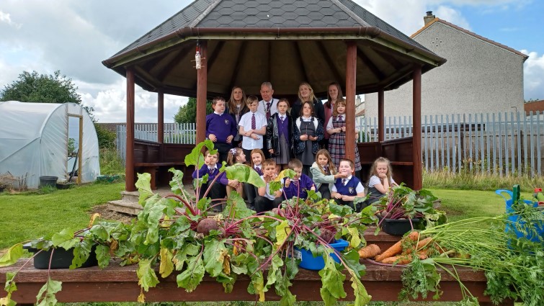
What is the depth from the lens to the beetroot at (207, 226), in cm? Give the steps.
Edge pixels: (196, 227), (219, 227)
Physical size parallel to the image plane ≈ 13.0 cm
Size in the image = 219 − 196 = 23 px
Focal length ≈ 370 px
Distance from the camera = focal length × physical size ÷ size in the image = 370 × 13.0 ÷ 23 = 209.1 cm
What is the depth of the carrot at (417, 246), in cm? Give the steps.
Edge pixels: (406, 253), (430, 237)
Physical size parallel to the image plane ≈ 19.7 cm
Size in the image = √((430 − 406)² + (253 − 237)²) = 29 px
Distance from the camera = focal length × physical size ÷ size in the image = 370 × 19.7 ÷ 29 = 251.3 cm
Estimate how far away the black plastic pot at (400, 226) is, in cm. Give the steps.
Edge pixels: (381, 227), (417, 226)
Physical size parallel to the image plane ≈ 28.4 cm
Size in the image = √((417 − 381)² + (227 − 226)²) = 36 px
Distance from the camera = focal length × physical size ÷ size in the image = 370 × 28.4 ÷ 36 = 291.9 cm
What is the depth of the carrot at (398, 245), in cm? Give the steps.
Edge pixels: (377, 261), (418, 232)
Physical size parallel to the image plane ≈ 35.2 cm
Size in the image = √((418 − 377)² + (261 − 232)²) = 50 px
Distance from the camera = focal length × physical size ÷ size in the image = 370 × 35.2 ÷ 50 = 260.5 cm
